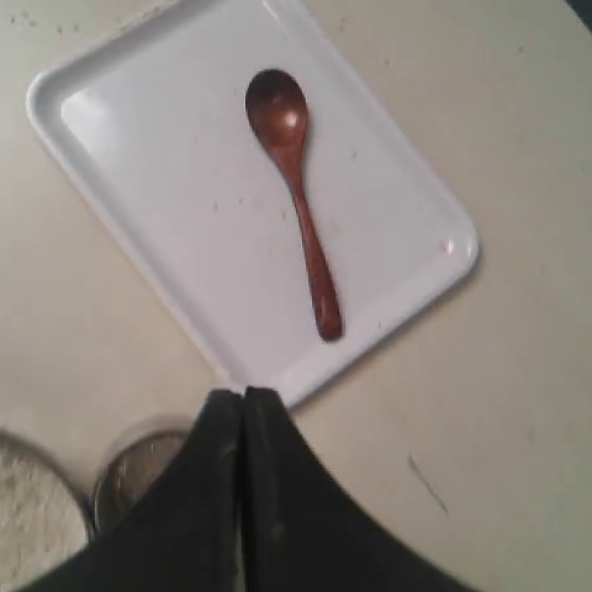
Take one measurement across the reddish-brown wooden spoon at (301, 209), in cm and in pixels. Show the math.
True span ≈ 17.7 cm
Edge pixels: (266, 69), (334, 341)
Apparent span = √((334 − 266)² + (341 − 69)²) = 280 px
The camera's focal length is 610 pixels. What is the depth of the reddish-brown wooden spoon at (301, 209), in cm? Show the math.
Depth = focal length × true span / apparent span = 610 × 17.7 / 280 = 38.6 cm
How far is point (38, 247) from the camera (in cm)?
36.4
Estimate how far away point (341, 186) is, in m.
0.393
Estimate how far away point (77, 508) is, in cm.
30.1
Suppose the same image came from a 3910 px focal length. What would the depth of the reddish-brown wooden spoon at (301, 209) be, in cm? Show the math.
Depth = focal length × true span / apparent span = 3910 × 17.7 / 280 = 247.2 cm
